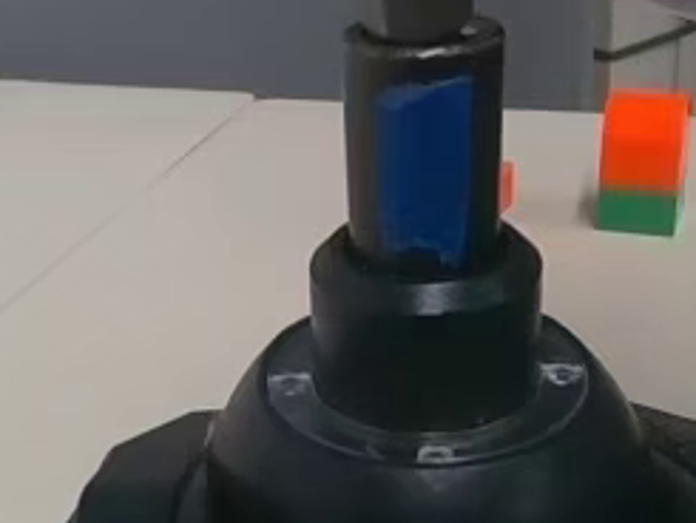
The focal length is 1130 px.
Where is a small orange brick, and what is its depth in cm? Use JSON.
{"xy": [646, 123], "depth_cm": 45.9}
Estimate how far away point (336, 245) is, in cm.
7.7
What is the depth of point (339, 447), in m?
0.07
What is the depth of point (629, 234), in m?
0.46
